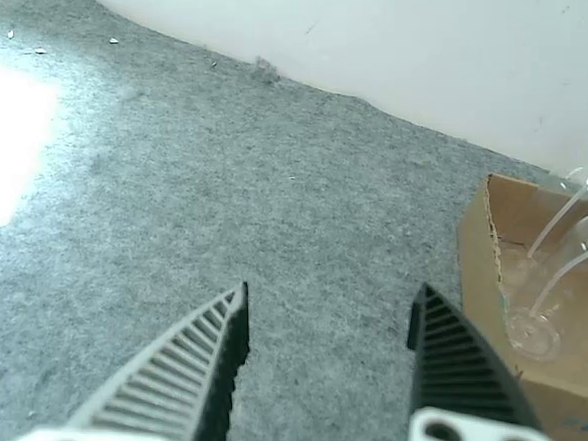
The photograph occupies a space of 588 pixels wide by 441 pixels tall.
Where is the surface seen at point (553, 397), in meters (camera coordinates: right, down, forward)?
(0.121, 0.082, 0.209)

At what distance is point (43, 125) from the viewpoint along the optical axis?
353mm

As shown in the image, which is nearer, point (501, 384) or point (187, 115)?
point (501, 384)

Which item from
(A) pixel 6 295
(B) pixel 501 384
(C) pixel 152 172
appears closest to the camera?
(B) pixel 501 384

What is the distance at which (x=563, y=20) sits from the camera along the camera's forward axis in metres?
0.357

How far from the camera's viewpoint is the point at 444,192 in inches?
14.84

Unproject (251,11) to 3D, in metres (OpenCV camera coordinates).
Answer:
(-0.041, -0.204, 0.444)

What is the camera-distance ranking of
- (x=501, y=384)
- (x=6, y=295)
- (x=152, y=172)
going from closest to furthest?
(x=501, y=384)
(x=6, y=295)
(x=152, y=172)

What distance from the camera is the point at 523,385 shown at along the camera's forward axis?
0.208 metres

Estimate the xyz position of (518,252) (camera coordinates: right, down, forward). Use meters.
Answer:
(0.168, 0.024, 0.336)

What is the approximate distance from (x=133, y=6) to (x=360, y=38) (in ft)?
0.818

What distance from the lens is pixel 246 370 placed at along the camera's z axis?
24.0 centimetres

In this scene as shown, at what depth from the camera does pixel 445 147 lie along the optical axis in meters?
0.426

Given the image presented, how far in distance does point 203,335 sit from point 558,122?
414 millimetres

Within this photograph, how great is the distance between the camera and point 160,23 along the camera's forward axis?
489 millimetres

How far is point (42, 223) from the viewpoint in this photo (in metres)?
0.287

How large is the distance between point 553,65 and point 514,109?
4.7 cm

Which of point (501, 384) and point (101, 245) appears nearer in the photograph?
point (501, 384)

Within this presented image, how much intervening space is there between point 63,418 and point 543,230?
32.2 cm

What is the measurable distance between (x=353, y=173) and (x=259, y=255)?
4.84 inches

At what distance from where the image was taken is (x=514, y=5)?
0.363 m

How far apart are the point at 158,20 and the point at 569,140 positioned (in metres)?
0.428

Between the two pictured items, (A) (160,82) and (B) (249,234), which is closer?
(B) (249,234)
